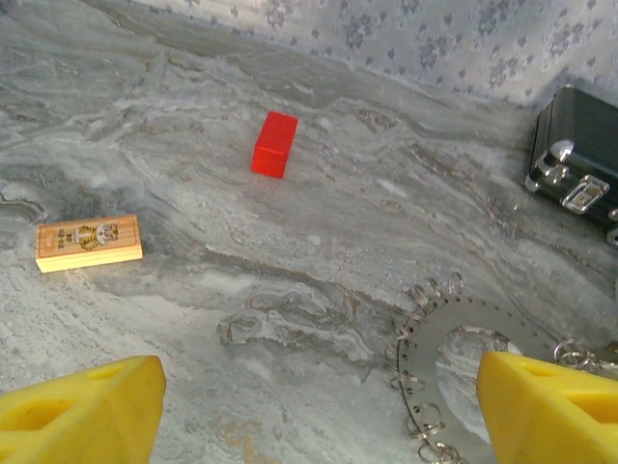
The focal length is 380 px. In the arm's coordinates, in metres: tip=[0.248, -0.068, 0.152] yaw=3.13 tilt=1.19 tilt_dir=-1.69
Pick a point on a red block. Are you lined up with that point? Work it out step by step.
Red block: pixel (275, 139)
Where the gripper would land if lowered vertically: below the picture
Error right in the picture ≈ -0.011 m
Error up in the picture ≈ 0.248 m
Picture right, in the arm's axes = (cos(yaw), sin(yaw)) = (cos(3.13), sin(3.13)) = (-1.000, 0.012)
Picture up, in the arm's axes = (-sin(yaw), cos(yaw)) = (-0.012, -1.000)
Move = error right × picture right + error up × picture up = -0.011 × (-1.000, 0.012) + 0.248 × (-0.012, -1.000) = (0.008, -0.248) m
Goal = tip + move = (0.248, -0.068) + (0.008, -0.248) = (0.256, -0.316) m
Length of the move = √(0.008² + (-0.248)²) = 0.248 m
Lined up (within 0.02 m)? 0.248 ≥ 0.02, so no
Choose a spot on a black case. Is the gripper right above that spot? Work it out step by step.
Black case: pixel (574, 159)
Where the gripper would land if lowered vertically: below the picture
Error right in the picture ≈ 0.286 m
Error up in the picture ≈ 0.274 m
Picture right, in the arm's axes = (cos(yaw), sin(yaw)) = (cos(3.13), sin(3.13)) = (-1.000, 0.012)
Picture up, in the arm's axes = (-sin(yaw), cos(yaw)) = (-0.012, -1.000)
Move = error right × picture right + error up × picture up = 0.286 × (-1.000, 0.012) + 0.274 × (-0.012, -1.000) = (-0.289, -0.271) m
Goal = tip + move = (0.248, -0.068) + (-0.289, -0.271) = (-0.041, -0.339) m
Length of the move = √((-0.289)² + (-0.271)²) = 0.396 m
Lined up (within 0.02 m)? 0.396 ≥ 0.02, so no
